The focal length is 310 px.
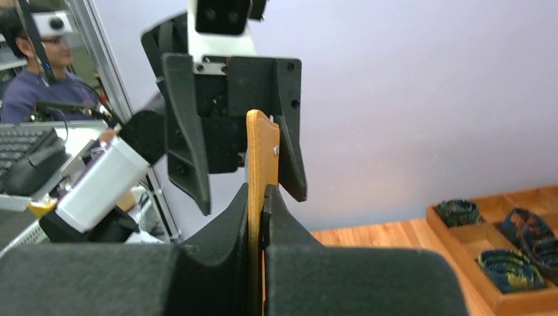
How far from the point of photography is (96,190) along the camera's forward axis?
1.274 ft

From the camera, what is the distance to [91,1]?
584 mm

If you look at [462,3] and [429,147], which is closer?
[462,3]

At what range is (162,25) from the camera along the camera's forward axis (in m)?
0.292

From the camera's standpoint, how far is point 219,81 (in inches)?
9.82

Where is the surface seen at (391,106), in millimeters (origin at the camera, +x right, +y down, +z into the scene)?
(244, -113, 678)

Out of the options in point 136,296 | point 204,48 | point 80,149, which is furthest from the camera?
point 80,149

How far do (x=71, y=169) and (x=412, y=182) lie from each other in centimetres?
71.2

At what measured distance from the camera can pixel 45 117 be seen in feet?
3.363

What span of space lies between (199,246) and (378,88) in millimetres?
651

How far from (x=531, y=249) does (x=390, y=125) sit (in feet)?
1.100

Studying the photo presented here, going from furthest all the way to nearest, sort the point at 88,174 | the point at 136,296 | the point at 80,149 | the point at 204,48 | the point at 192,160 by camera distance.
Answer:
the point at 80,149 > the point at 88,174 > the point at 204,48 > the point at 192,160 > the point at 136,296

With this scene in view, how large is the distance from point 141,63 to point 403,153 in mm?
608

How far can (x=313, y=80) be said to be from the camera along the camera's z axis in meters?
0.656

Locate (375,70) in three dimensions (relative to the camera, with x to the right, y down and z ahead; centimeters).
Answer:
(20.0, -18.2, 64.6)

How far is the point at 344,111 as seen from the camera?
68.6 centimetres

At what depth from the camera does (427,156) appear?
2.380ft

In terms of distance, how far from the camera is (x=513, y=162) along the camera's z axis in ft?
2.387

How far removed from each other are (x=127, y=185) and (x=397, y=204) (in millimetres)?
629

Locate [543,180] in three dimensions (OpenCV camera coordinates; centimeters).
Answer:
(62.8, 5.2, 74.5)

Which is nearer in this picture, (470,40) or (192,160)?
(192,160)

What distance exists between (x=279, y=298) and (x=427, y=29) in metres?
0.700

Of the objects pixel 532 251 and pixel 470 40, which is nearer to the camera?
pixel 532 251
